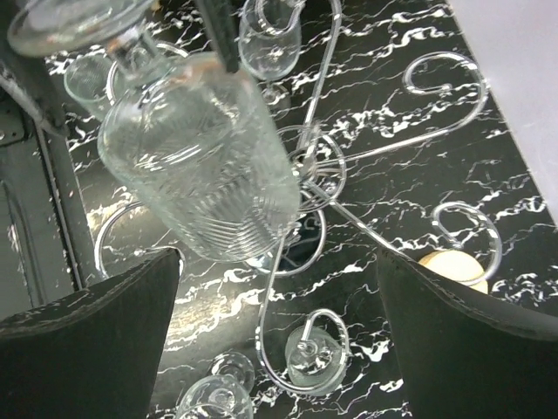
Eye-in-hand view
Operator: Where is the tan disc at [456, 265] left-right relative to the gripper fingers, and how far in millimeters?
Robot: Right 256 mm
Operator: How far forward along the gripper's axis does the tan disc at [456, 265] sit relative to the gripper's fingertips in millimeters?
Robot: 178 mm
